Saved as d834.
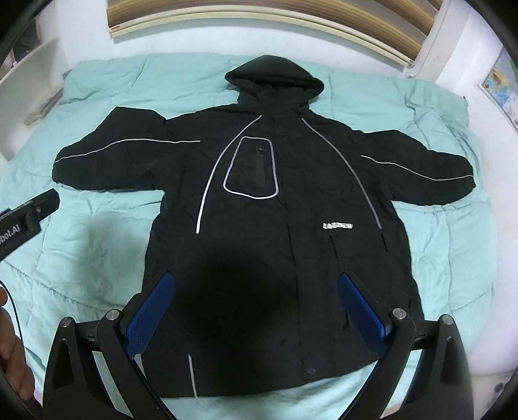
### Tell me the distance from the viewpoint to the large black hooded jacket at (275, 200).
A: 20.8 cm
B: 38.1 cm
B

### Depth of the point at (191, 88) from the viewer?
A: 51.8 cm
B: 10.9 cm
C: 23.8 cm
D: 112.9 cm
A

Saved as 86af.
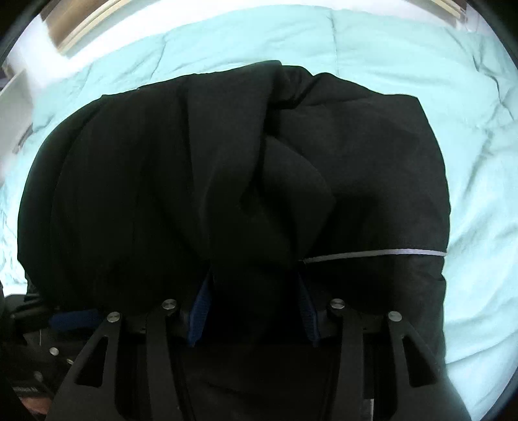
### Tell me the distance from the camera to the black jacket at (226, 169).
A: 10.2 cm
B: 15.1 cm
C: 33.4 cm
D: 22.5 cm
A

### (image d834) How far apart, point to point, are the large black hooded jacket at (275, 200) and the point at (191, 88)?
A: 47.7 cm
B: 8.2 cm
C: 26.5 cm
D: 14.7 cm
A

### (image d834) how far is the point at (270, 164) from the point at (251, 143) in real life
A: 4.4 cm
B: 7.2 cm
B

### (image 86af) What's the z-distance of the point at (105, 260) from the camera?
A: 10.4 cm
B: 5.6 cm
A

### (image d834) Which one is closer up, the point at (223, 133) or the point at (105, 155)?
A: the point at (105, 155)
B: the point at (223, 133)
A

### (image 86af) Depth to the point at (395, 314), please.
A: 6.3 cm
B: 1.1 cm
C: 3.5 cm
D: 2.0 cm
A

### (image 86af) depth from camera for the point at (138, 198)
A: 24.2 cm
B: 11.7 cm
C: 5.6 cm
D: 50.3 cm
B

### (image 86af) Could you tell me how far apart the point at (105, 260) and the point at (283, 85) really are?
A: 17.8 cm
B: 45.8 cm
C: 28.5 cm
A

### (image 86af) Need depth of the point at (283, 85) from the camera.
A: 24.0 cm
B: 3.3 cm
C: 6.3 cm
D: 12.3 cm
D

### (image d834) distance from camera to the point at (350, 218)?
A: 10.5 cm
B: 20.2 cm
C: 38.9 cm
C

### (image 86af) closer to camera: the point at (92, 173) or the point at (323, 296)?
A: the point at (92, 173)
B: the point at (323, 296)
B

